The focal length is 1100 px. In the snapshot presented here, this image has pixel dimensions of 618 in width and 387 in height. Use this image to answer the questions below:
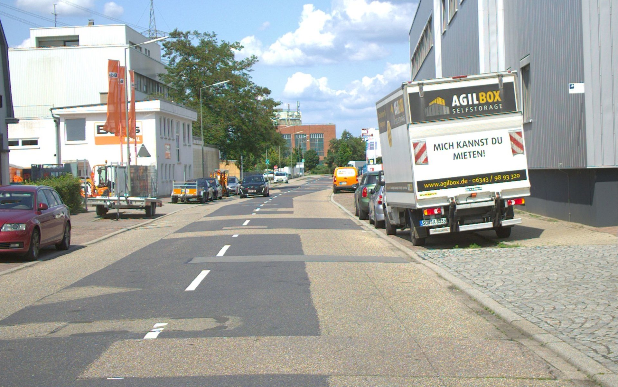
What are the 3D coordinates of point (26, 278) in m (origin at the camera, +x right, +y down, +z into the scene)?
(-4.54, 1.42, 17.87)

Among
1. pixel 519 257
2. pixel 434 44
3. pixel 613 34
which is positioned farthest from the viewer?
pixel 434 44

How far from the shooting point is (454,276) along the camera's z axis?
16.3 m

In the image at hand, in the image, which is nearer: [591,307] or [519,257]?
[591,307]

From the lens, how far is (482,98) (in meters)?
21.3

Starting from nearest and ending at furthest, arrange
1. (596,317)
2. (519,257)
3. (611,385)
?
1. (611,385)
2. (596,317)
3. (519,257)

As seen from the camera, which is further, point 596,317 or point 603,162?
point 603,162

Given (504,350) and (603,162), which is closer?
(504,350)

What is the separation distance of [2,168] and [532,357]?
26842mm

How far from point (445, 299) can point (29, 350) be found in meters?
5.59

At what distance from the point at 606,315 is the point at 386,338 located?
249 cm

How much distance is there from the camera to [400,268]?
17.6 m

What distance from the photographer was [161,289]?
48.3 ft

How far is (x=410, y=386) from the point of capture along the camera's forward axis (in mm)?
7952

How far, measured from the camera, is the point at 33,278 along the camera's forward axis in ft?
58.1

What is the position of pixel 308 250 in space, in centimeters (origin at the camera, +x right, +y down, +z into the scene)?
(3, 118, 2145)

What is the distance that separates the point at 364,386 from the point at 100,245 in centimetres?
1874

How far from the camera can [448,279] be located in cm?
1589

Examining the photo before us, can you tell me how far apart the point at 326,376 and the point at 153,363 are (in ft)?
4.94

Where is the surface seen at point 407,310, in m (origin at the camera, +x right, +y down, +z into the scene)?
(1.14, 1.35, 12.45)

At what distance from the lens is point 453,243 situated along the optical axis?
2334 centimetres

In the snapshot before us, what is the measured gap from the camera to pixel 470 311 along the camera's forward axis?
12.5 metres

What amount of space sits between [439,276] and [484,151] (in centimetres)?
525
